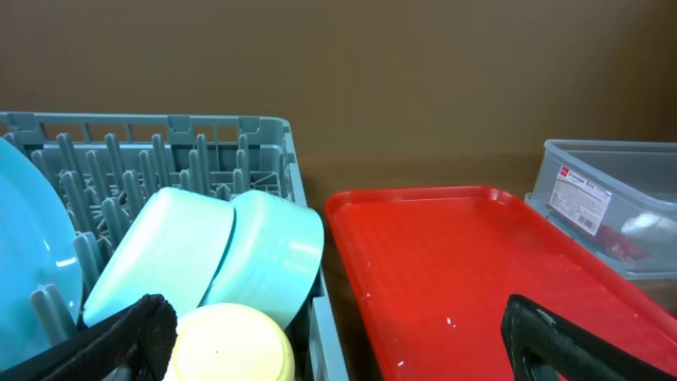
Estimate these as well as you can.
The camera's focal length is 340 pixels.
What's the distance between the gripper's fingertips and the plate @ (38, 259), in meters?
0.255 meters

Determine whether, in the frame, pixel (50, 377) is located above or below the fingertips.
below

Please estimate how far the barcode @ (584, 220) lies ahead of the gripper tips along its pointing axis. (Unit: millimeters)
292 millimeters

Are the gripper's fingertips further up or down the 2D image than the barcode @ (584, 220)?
down

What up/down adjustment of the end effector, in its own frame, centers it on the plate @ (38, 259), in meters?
down 0.076 meters

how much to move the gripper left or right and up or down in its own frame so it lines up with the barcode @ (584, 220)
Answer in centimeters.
right 30.3 centimeters, then down 14.5 centimeters

